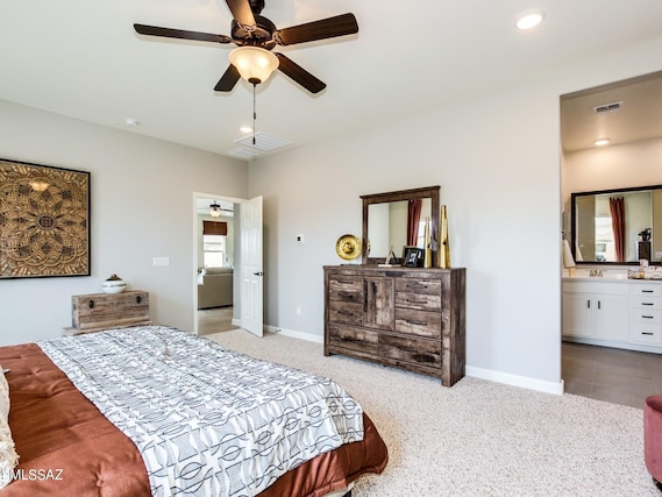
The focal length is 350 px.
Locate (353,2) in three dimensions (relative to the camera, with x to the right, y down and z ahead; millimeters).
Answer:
(139, -1539, 2179)

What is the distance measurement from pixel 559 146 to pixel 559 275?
1.12 m

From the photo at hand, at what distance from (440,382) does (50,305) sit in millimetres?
4198

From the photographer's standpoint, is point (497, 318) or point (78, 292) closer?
point (497, 318)

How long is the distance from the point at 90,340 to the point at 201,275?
18.3ft

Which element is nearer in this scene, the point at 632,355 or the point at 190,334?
the point at 190,334

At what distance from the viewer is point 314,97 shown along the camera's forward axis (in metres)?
3.46

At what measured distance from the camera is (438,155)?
12.2ft

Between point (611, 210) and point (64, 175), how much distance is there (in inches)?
271

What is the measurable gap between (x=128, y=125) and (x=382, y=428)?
4331 millimetres

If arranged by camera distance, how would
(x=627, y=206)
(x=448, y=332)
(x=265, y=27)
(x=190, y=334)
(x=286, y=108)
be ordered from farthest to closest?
(x=627, y=206) > (x=286, y=108) > (x=448, y=332) > (x=190, y=334) > (x=265, y=27)

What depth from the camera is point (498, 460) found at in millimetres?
2050

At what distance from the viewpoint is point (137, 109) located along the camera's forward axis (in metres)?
3.81

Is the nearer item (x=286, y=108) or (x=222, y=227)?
(x=286, y=108)

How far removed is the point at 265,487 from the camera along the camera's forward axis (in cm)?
127

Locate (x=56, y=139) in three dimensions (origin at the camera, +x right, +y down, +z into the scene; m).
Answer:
(-3.06, -1.22, 3.92)

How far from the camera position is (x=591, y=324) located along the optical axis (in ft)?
14.7

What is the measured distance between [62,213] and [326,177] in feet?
10.2

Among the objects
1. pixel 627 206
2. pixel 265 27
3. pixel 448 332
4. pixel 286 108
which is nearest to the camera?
pixel 265 27

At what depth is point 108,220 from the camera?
4.29 m

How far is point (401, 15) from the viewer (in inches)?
90.0

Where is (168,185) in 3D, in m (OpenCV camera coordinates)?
(-2.25, -0.87, 4.84)

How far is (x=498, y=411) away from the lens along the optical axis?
2684 mm
